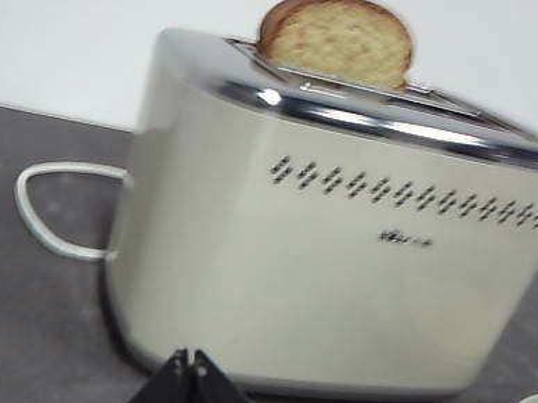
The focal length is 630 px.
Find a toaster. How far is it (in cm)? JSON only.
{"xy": [342, 237], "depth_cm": 31.8}
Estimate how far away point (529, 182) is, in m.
0.328
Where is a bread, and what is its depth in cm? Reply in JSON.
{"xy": [334, 35], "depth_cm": 37.6}
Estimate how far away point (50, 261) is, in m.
0.454
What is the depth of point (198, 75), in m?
0.294
